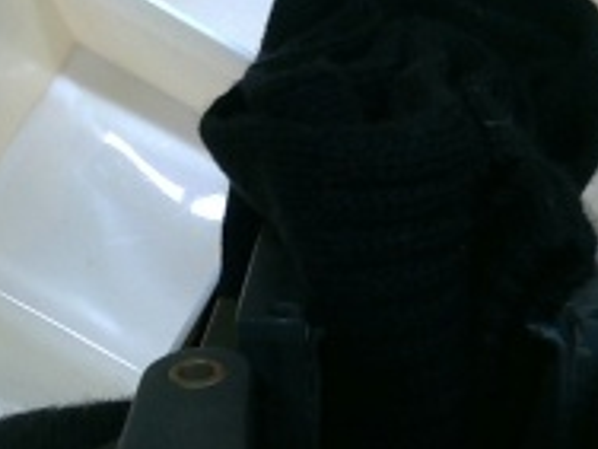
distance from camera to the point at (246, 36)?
16.0 cm.
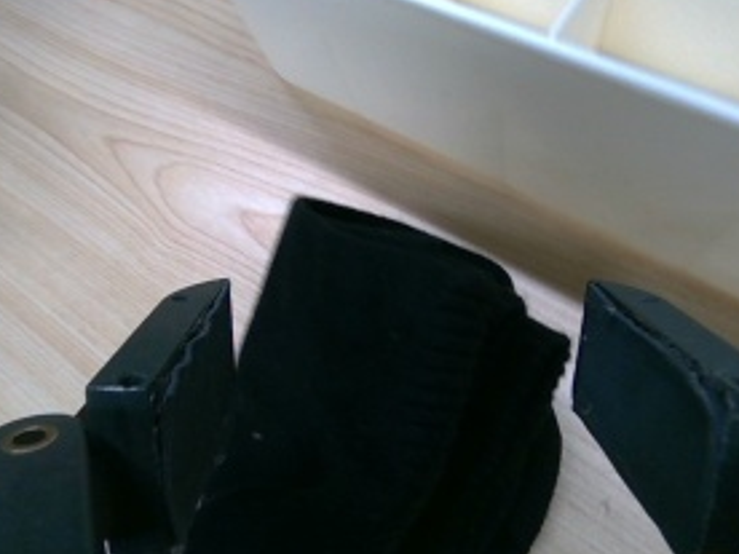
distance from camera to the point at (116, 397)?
6.5 cm.
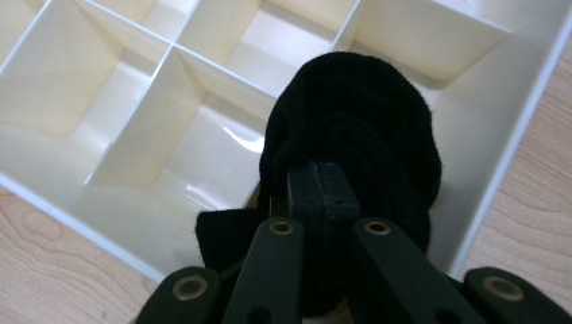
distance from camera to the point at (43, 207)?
7.9 cm.
